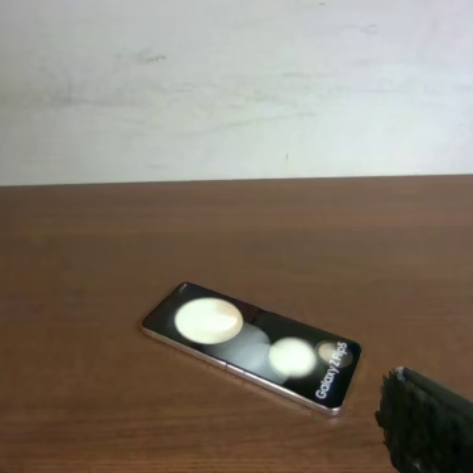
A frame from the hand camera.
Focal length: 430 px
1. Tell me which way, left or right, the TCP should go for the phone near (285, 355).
Right.
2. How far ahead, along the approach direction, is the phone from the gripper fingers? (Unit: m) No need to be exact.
0.18 meters.
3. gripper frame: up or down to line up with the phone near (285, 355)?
Down.
